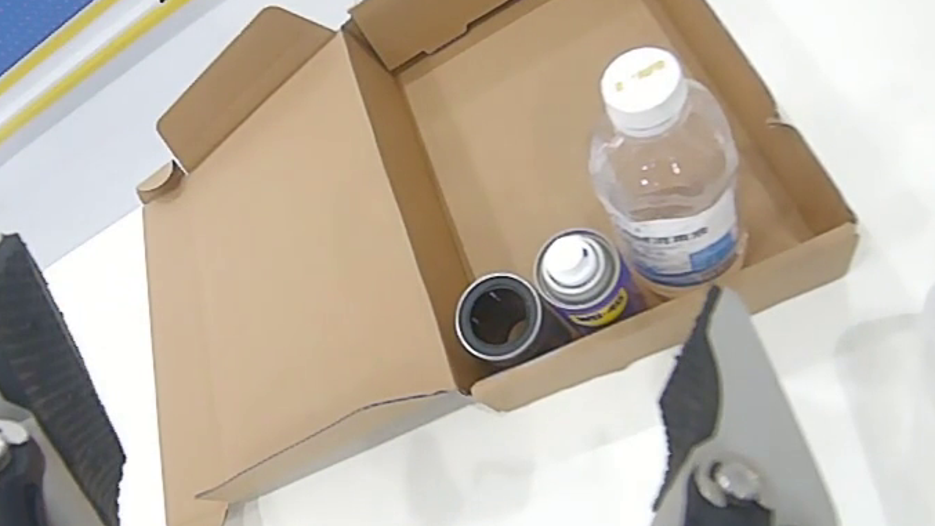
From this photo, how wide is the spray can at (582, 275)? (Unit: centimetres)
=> Roughly 4.2 centimetres.
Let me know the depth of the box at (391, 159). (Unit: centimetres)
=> Roughly 46.6 centimetres.
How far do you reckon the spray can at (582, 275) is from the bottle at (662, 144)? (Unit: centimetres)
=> Roughly 8.0 centimetres.
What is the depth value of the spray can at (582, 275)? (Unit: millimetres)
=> Roughly 322 millimetres.
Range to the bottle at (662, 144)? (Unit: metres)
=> Roughly 0.265 metres.
